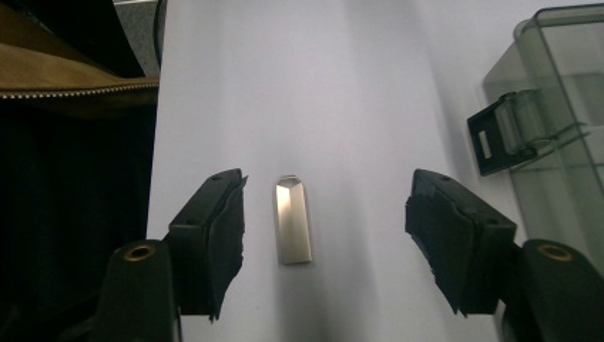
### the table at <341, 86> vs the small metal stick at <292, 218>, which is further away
The table

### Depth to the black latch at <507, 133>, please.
11.9 centimetres

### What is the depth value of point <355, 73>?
15.8 centimetres

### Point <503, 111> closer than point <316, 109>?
Yes

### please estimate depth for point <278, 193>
13.9 centimetres

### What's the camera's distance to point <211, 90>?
15.9 centimetres

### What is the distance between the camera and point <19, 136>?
16.1 centimetres

